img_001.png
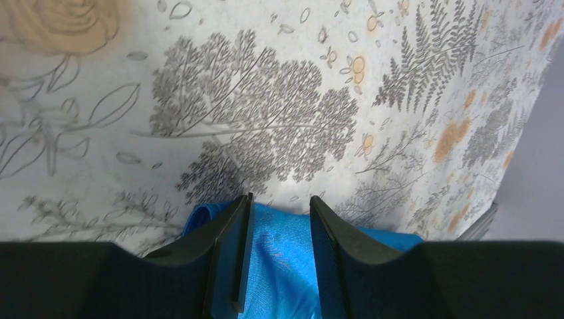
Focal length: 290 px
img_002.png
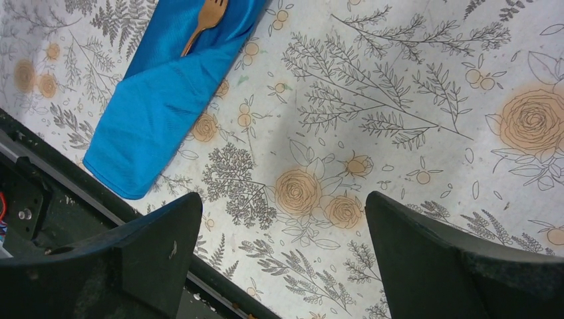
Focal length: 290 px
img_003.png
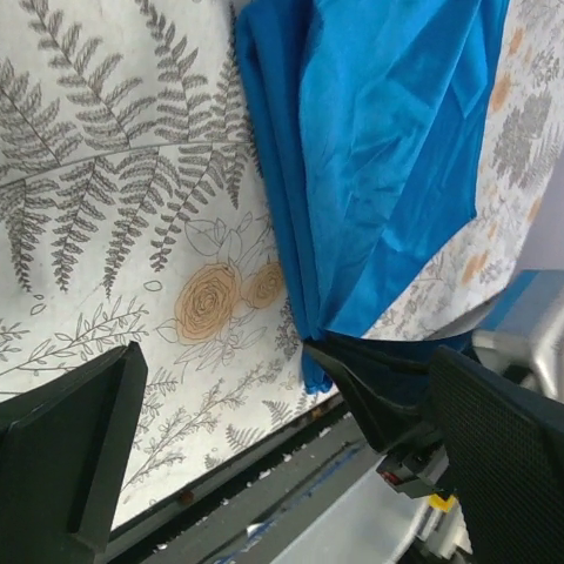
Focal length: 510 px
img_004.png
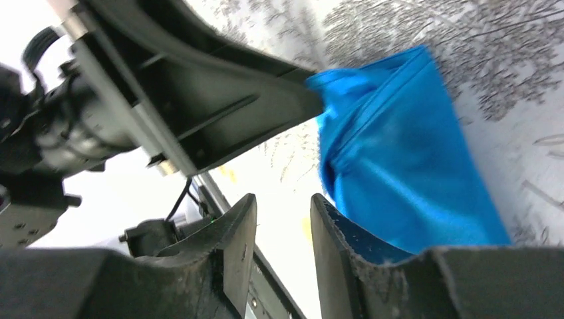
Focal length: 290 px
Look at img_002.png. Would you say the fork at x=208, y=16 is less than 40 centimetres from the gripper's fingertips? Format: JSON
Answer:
{"result": true}
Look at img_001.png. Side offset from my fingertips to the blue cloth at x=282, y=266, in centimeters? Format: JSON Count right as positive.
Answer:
{"right_cm": 0.2}
